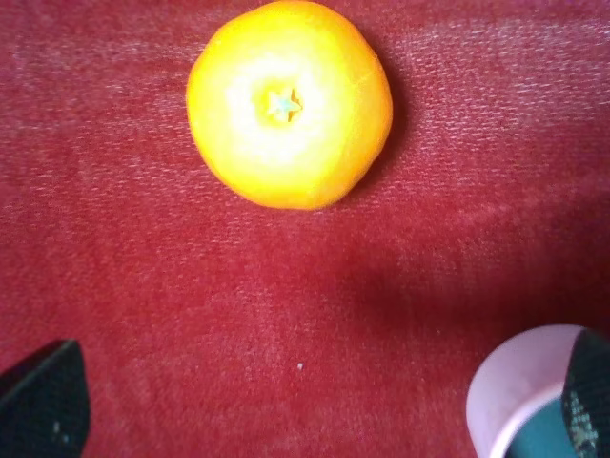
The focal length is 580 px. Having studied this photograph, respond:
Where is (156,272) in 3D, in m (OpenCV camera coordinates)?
(-0.070, 0.022, 0.275)

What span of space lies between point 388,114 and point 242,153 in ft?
0.19

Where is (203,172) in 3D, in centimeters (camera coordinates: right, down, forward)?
(-4.6, -2.4, 26.3)

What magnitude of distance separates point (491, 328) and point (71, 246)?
20.1 centimetres

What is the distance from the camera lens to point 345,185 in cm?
21.6

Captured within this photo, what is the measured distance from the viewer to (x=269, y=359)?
0.923 ft

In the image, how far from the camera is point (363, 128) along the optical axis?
0.21 meters

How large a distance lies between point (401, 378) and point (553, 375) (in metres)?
0.08

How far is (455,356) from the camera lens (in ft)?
0.91

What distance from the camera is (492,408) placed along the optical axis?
23.7cm

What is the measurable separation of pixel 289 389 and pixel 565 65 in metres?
0.19

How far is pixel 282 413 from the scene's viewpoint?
11.30 inches

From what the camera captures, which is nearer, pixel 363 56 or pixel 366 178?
pixel 363 56

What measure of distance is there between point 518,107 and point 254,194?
0.12 meters

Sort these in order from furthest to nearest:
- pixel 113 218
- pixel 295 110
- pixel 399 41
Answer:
1. pixel 113 218
2. pixel 399 41
3. pixel 295 110

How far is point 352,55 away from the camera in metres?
0.20

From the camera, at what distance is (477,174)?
0.846ft

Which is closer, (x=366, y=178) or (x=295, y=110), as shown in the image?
(x=295, y=110)

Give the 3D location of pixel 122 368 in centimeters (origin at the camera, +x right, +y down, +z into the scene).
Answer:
(-8.9, 7.0, 28.6)

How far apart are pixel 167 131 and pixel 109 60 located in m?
0.04

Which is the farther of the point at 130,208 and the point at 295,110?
the point at 130,208

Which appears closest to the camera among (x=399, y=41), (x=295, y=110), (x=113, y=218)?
(x=295, y=110)

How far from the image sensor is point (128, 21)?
0.827ft
